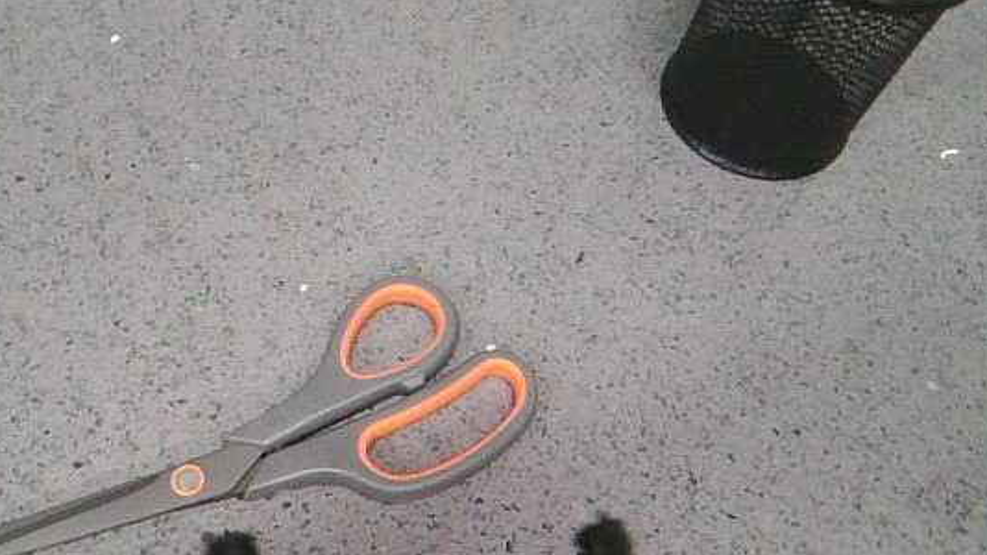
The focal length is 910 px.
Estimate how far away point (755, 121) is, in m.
0.36
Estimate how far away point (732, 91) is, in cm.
35.5
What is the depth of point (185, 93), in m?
0.37
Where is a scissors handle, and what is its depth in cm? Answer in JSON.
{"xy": [333, 457], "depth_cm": 29.8}
